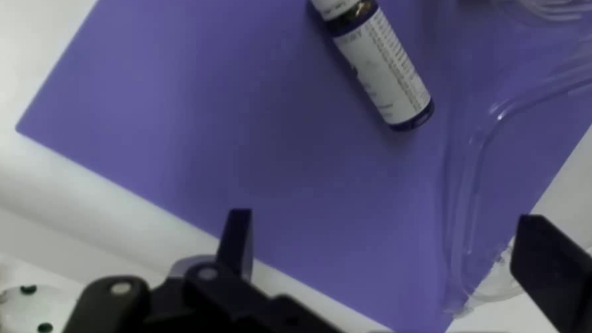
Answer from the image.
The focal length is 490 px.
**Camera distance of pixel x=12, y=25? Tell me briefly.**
The camera is 0.182 meters from pixel x=12, y=25.

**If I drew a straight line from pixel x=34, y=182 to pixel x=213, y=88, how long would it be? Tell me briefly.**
About 0.082 meters.

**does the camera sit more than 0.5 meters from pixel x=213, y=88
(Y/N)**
N

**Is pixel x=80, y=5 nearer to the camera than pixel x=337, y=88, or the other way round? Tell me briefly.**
That's pixel x=80, y=5.

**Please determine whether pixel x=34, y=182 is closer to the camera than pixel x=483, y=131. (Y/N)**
Y

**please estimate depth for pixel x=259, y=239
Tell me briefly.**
About 0.238 meters from the camera.

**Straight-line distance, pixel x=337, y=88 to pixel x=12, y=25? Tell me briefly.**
It comes to 0.136 meters.

